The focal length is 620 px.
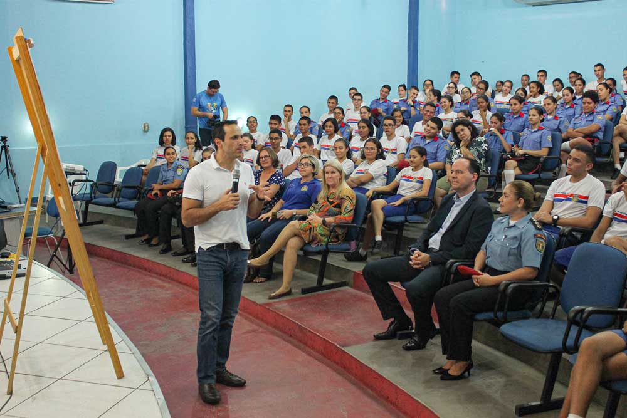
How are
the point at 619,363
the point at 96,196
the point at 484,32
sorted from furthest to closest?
the point at 484,32
the point at 96,196
the point at 619,363

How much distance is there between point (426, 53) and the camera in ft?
39.3

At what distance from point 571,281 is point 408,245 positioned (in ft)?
8.12

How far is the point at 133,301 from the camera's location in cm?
517

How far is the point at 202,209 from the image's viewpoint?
2996 millimetres

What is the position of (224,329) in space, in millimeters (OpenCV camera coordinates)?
(-469, 637, 3258)

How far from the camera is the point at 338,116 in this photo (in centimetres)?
930

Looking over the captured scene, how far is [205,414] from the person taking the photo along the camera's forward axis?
3.10m

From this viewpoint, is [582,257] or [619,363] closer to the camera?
[619,363]

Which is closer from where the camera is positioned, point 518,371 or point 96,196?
point 518,371

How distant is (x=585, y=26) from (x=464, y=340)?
8.74m

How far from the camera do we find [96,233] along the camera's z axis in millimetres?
7590

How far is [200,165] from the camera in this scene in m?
3.06

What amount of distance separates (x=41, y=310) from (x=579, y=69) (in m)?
9.27

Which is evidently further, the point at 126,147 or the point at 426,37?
the point at 426,37

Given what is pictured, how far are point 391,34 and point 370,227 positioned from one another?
734 centimetres

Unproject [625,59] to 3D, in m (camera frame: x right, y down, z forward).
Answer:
(4.91, -2.36, 9.69)

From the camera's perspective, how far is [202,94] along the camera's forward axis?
9320 millimetres

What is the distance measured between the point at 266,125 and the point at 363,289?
620 centimetres

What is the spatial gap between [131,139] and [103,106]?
25.2 inches

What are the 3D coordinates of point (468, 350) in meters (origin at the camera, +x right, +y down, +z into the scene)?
(0.80, 0.73, 3.17)

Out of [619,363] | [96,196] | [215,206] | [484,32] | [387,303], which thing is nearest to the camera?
[619,363]

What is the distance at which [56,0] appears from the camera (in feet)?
28.2
